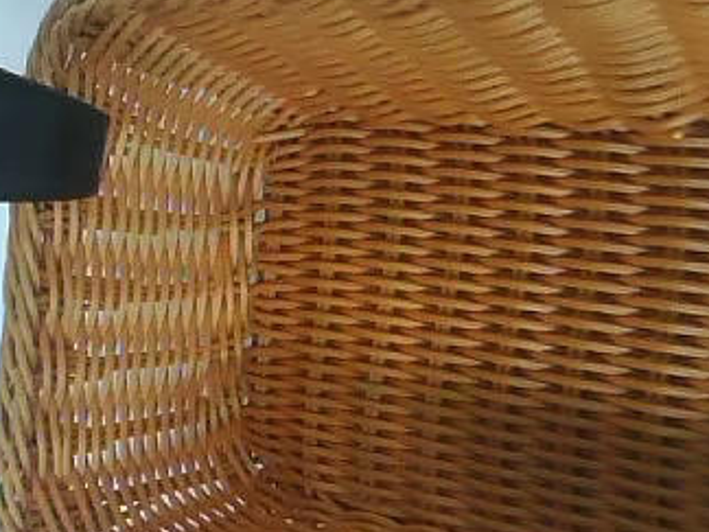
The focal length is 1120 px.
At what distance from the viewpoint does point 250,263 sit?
371 mm

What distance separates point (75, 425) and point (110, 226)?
0.060 m

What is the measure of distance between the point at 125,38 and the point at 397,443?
141 millimetres

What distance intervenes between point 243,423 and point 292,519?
1.62 inches

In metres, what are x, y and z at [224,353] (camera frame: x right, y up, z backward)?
(-0.043, -0.029, -0.369)

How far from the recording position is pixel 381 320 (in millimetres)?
343

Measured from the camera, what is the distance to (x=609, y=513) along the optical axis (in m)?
0.300

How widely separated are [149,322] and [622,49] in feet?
0.532

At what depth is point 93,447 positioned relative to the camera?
33.3cm

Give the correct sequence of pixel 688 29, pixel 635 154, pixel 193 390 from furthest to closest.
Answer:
pixel 193 390, pixel 635 154, pixel 688 29

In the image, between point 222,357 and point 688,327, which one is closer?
point 688,327

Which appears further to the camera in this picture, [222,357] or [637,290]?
[222,357]

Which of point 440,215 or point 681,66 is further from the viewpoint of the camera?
point 440,215

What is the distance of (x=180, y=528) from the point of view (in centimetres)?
34.1

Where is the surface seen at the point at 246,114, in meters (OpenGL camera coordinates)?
(-0.035, 0.048, -0.359)

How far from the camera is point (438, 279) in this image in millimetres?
334

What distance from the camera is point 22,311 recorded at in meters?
0.314

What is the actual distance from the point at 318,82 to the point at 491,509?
0.433 ft

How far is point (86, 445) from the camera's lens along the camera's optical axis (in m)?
0.331

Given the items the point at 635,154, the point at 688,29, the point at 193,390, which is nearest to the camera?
the point at 688,29

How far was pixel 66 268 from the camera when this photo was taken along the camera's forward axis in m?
0.320

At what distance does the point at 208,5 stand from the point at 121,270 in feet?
0.299

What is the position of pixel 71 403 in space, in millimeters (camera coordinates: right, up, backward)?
(-84, -41, -326)
